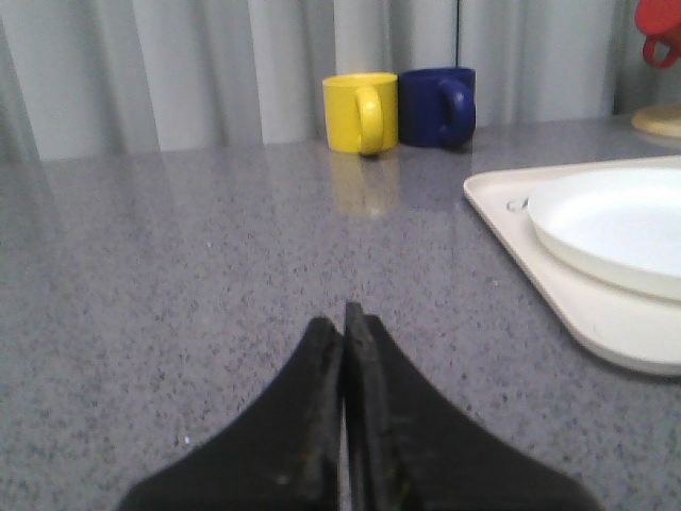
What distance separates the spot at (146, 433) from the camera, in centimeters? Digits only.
22
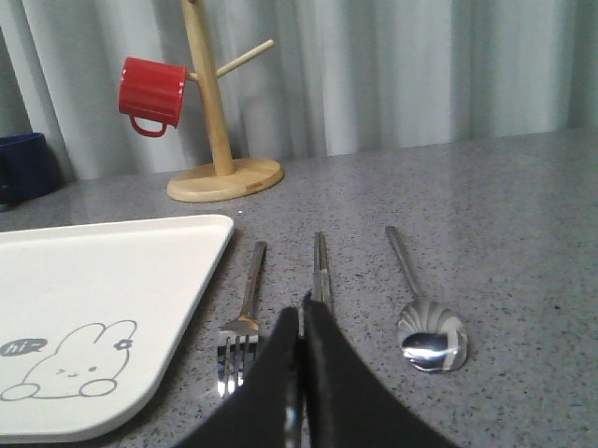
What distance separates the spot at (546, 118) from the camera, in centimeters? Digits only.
63
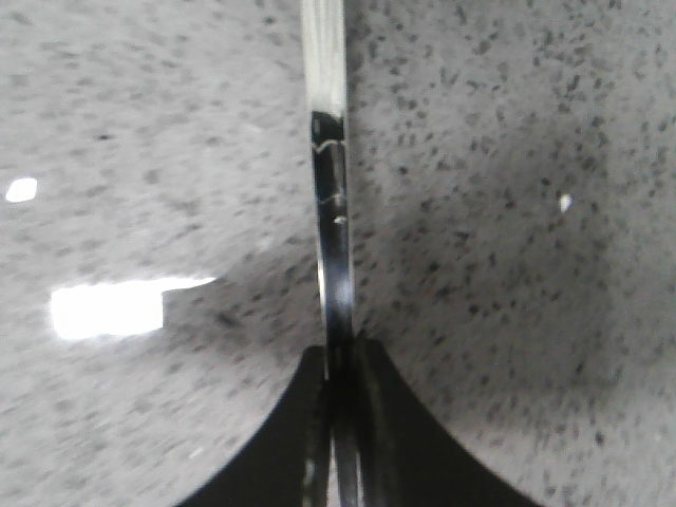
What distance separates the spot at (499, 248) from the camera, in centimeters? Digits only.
13
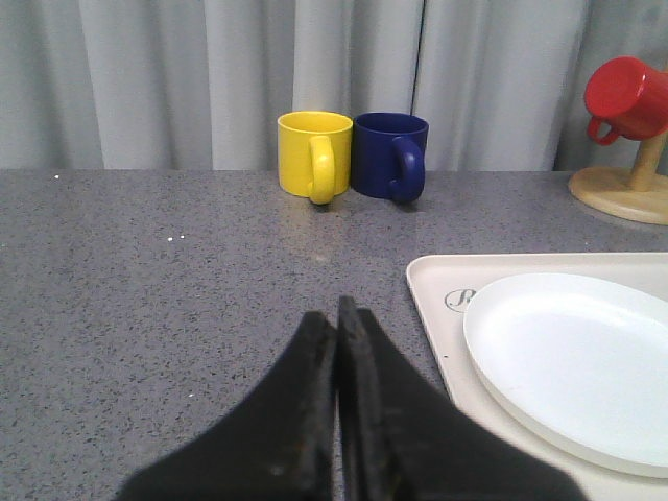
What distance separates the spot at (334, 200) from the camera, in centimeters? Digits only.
60
